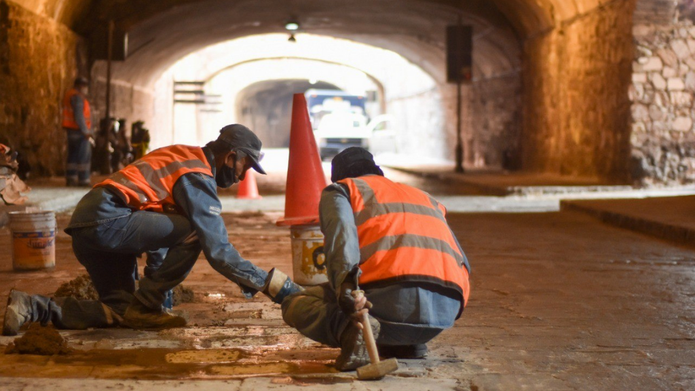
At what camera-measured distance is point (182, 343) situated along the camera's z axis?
161 inches

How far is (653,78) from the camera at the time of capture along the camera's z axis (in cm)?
1348

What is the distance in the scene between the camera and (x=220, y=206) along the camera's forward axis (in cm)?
423

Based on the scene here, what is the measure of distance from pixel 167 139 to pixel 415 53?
956cm

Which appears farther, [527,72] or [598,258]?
[527,72]

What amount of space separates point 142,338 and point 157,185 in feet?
2.45

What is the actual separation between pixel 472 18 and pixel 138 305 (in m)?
17.0

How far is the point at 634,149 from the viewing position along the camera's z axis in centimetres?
1351

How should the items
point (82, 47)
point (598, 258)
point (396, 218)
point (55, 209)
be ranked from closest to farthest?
1. point (396, 218)
2. point (598, 258)
3. point (55, 209)
4. point (82, 47)

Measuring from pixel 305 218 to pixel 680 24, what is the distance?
10.2 meters

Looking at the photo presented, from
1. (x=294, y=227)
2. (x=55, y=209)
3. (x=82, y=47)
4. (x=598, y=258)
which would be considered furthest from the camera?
(x=82, y=47)

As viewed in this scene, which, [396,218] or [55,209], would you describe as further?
[55,209]

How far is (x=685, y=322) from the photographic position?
4688 mm

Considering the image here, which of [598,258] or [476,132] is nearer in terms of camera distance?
[598,258]

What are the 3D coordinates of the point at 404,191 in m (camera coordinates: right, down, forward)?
(0.25, -0.02, 3.67)

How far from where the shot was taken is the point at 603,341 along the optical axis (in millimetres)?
4230

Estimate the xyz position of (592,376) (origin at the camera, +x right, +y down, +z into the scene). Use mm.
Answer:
(1030, 759, 3590)

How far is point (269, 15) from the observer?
22.7m

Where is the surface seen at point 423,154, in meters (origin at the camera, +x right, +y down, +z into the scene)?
(2.79, -1.50, 31.23)

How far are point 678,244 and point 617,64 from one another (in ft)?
21.6

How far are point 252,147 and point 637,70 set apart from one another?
10609mm

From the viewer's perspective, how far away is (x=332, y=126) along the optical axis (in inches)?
1251

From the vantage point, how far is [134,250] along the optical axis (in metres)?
4.27
